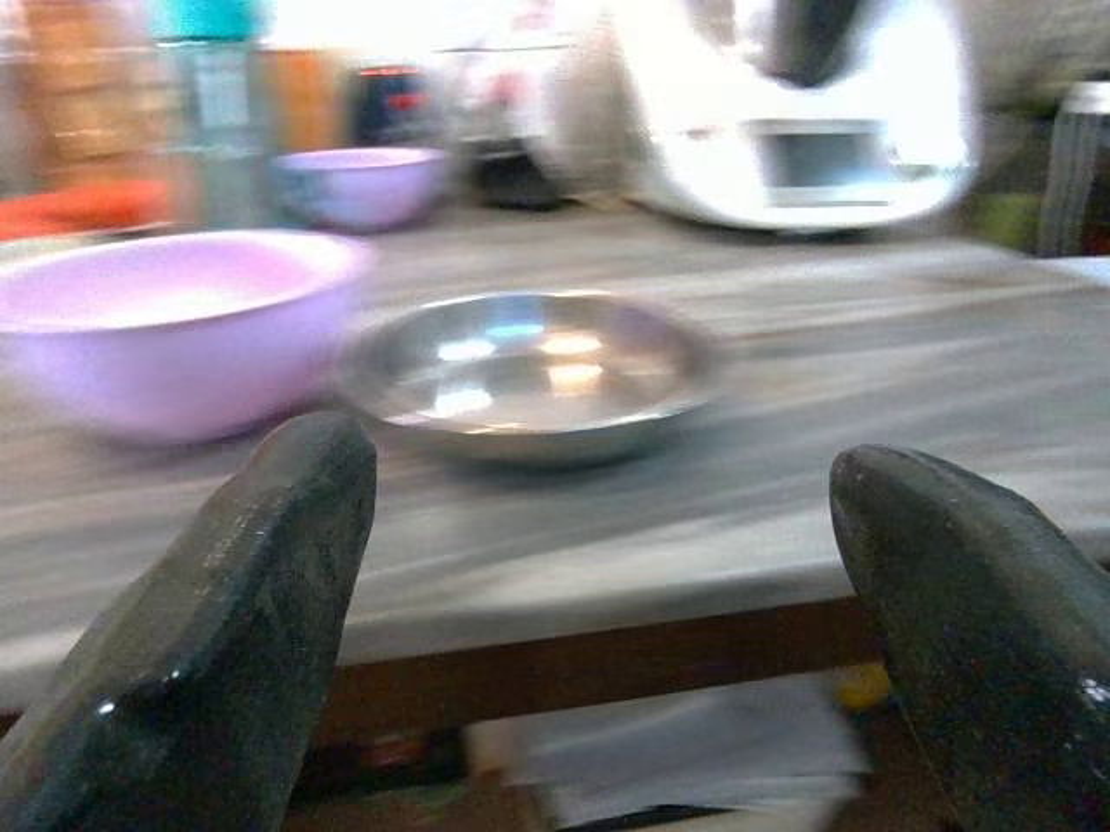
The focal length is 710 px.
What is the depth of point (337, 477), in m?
0.08
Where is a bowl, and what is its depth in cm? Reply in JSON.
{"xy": [510, 377], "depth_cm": 32.5}
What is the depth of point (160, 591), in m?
0.06
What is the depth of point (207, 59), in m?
0.47
